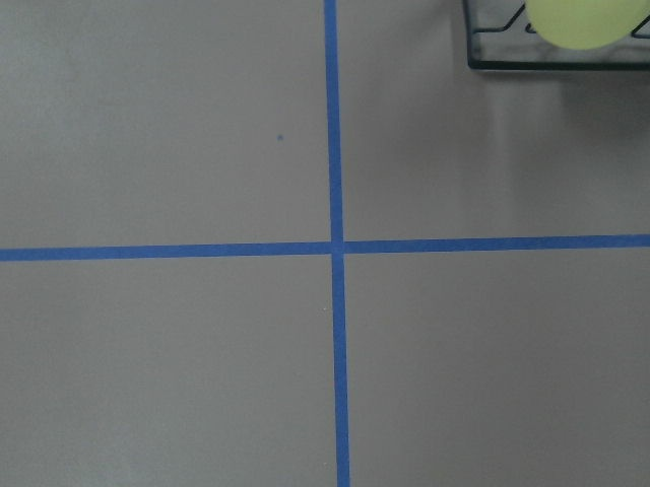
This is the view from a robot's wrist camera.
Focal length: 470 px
- the surface at (300, 239) ↔ the surface at (125, 166) distance: 15.2 centimeters
- camera range to the surface at (255, 71): 37.6 centimeters
- the surface at (300, 239) camera depth: 37.3 centimeters
